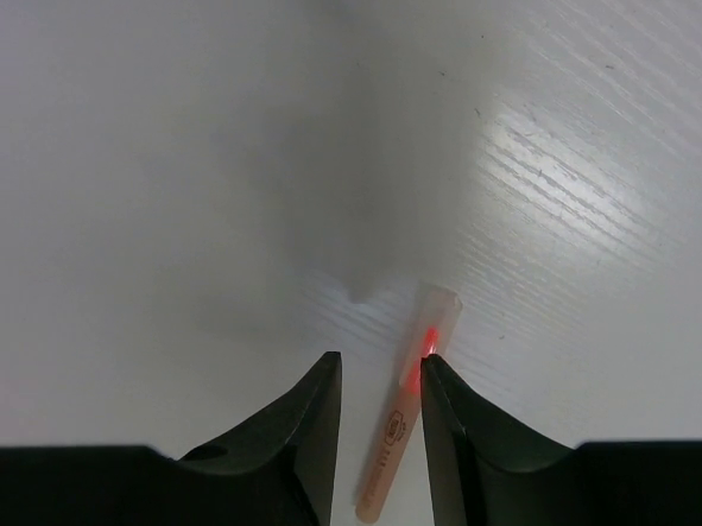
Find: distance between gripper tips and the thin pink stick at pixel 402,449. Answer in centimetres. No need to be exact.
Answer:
approx 7 centimetres
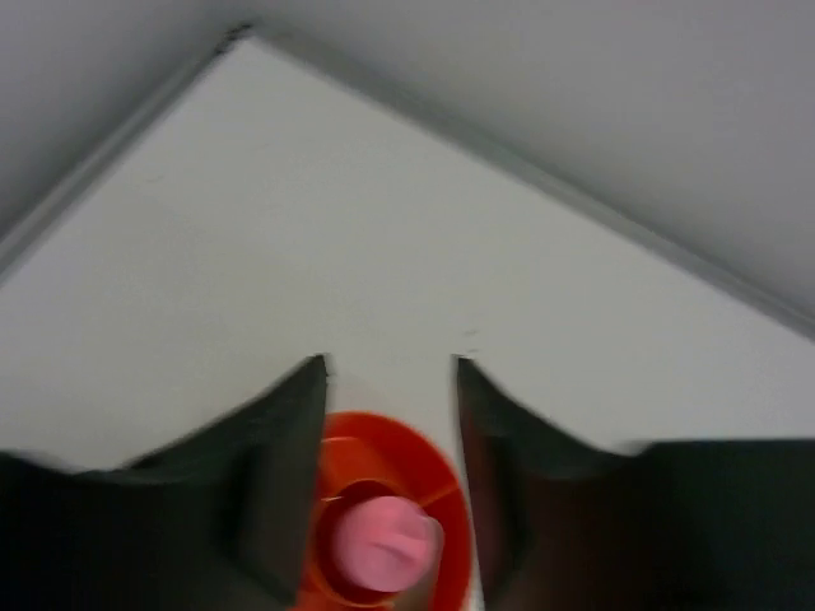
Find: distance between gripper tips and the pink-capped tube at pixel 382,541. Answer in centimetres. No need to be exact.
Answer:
approx 12 centimetres
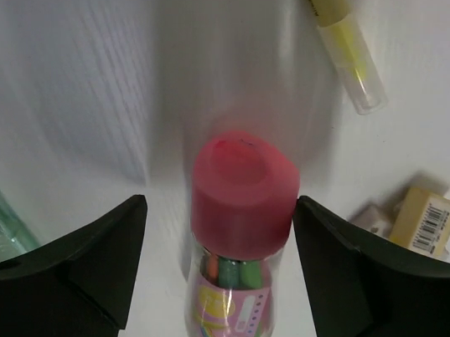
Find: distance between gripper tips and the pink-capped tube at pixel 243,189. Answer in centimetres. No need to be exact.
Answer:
approx 3 centimetres
